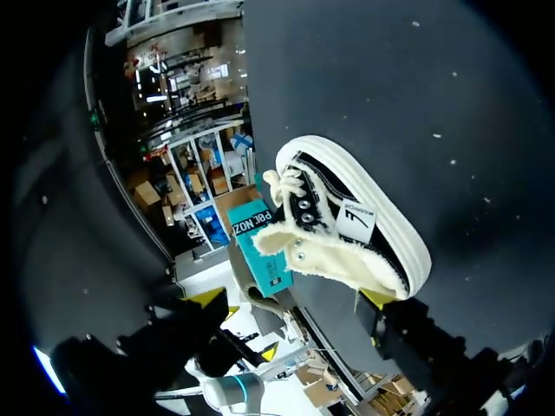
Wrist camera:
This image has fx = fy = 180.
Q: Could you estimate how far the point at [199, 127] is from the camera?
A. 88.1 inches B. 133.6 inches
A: A. 88.1 inches
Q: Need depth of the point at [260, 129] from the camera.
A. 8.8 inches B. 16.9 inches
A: B. 16.9 inches
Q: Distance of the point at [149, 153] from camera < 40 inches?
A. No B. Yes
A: A. No
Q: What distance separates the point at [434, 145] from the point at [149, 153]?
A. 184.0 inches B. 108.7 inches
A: B. 108.7 inches
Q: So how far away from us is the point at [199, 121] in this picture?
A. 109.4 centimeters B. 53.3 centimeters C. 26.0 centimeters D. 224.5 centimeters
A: D. 224.5 centimeters
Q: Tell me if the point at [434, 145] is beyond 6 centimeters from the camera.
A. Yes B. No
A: A. Yes
